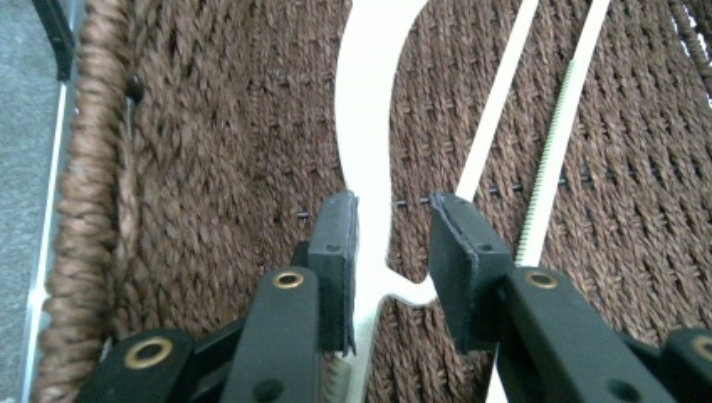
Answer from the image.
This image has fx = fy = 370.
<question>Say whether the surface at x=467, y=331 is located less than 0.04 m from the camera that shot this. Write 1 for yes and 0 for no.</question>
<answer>0</answer>
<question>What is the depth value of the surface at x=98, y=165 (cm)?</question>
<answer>Roughly 6 cm.</answer>
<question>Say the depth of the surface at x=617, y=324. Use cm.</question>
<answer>It's 17 cm away.</answer>
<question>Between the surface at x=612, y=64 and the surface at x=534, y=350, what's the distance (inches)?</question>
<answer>~8 in</answer>
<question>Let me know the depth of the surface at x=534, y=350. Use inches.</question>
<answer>That's 2 in.</answer>
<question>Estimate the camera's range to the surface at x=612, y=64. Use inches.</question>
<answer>8 in from the camera.</answer>
